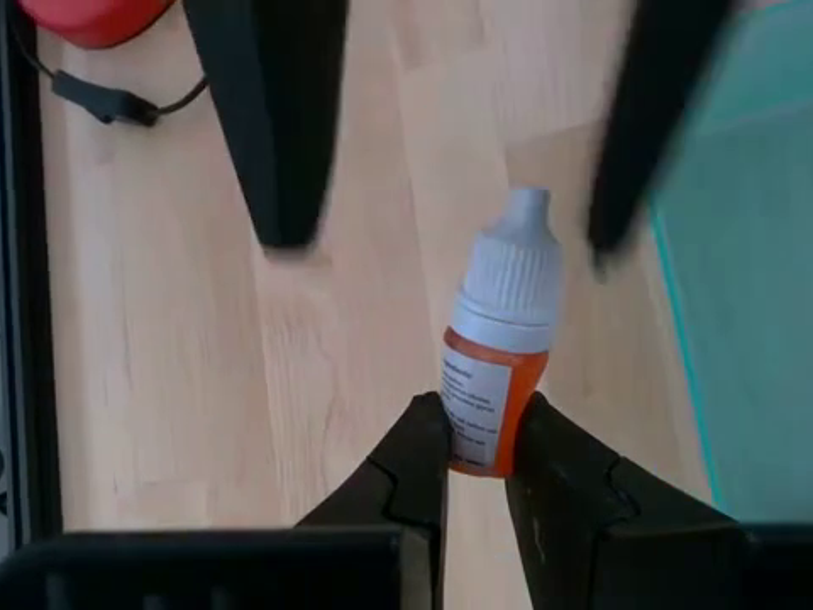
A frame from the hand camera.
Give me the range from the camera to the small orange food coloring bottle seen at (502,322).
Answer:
That's 8.8 centimetres.
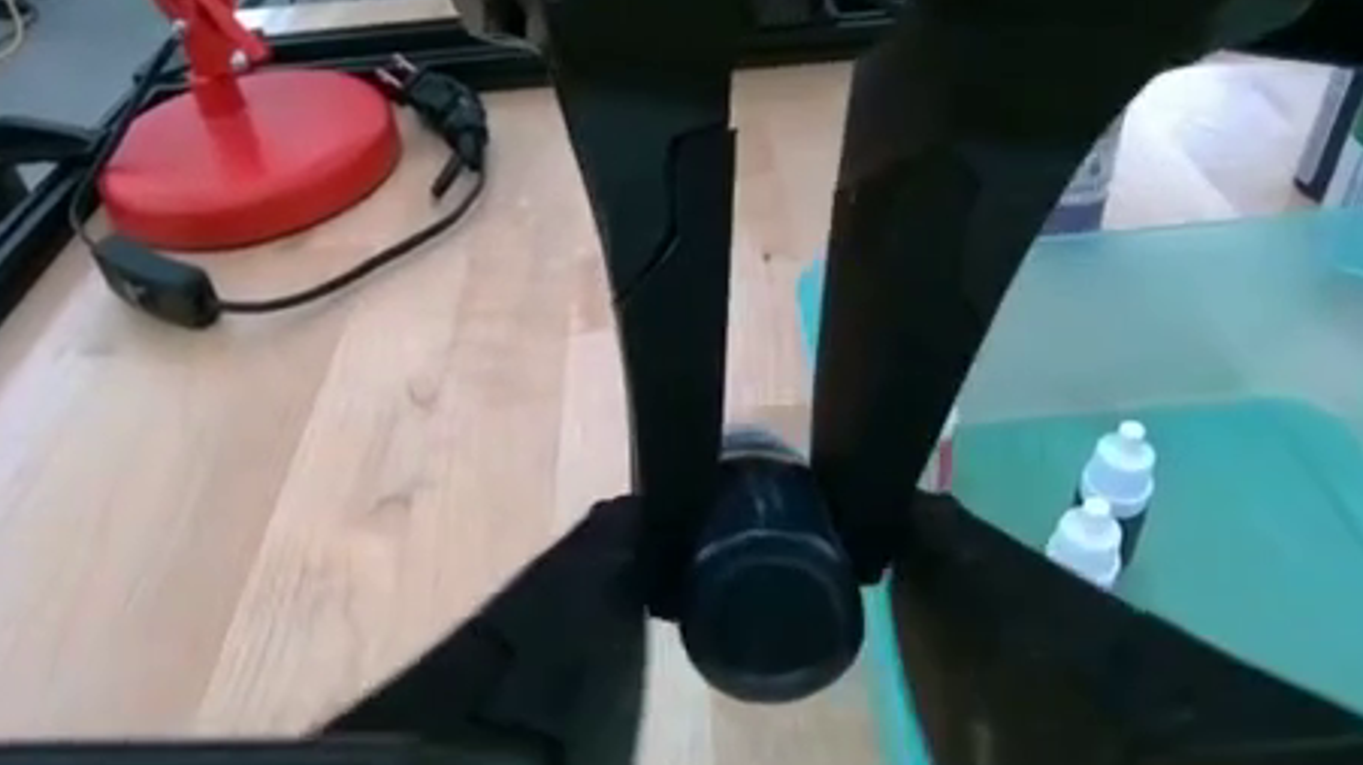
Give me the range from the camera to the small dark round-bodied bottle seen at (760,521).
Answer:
That's 9.9 centimetres.
